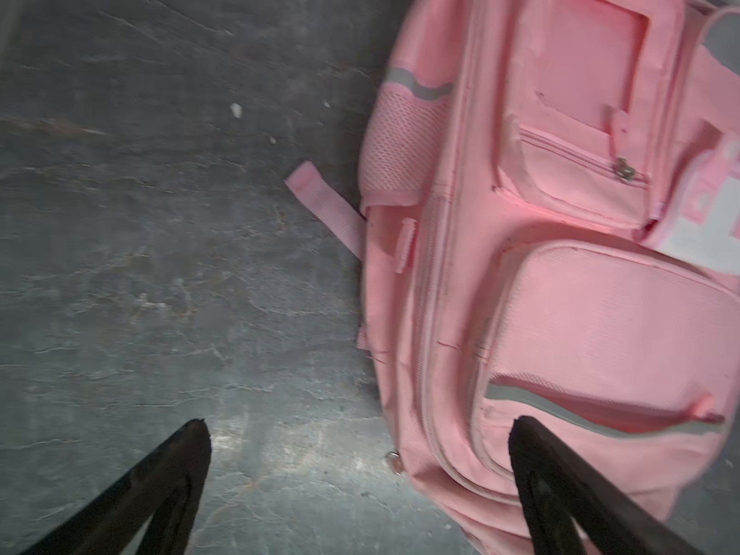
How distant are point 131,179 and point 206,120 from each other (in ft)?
0.220

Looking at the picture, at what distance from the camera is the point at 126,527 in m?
0.064

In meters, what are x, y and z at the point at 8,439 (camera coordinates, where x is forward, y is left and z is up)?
(0.197, 0.234, -0.097)

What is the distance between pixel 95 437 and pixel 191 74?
0.251 m

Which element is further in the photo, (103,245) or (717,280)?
(717,280)

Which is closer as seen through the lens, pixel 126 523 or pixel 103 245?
pixel 126 523

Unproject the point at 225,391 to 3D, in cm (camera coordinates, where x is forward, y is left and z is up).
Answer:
(23.1, 10.8, -7.9)

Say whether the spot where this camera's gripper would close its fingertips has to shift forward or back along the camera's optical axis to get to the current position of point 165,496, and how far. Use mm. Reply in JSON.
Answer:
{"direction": "back", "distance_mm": 21}

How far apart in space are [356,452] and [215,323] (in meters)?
0.147

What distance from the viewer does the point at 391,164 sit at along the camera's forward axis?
0.702 feet

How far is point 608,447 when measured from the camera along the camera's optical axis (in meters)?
0.205

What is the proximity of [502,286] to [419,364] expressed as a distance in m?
0.069

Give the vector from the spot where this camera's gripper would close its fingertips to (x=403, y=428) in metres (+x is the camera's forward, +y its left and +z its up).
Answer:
(0.115, -0.025, -0.047)

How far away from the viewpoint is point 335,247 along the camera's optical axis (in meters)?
0.252

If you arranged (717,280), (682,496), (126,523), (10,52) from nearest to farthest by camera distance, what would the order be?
(126,523)
(10,52)
(717,280)
(682,496)

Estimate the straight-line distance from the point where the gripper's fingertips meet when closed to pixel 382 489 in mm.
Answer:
201

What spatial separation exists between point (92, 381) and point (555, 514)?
269 millimetres

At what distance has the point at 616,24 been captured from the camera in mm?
205

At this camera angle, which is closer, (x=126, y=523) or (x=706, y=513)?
(x=126, y=523)

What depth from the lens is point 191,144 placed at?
0.738 ft

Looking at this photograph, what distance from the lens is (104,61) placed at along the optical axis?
0.210 metres

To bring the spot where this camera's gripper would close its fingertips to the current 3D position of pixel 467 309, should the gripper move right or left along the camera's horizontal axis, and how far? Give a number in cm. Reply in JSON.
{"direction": "right", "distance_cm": 6.3}

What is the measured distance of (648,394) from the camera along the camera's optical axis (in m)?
0.221

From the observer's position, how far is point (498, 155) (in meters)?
0.181

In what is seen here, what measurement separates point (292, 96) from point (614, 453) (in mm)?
328

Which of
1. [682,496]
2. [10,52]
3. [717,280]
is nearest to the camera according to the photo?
[10,52]

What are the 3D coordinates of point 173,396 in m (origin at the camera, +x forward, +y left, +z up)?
(0.222, 0.141, -0.079)
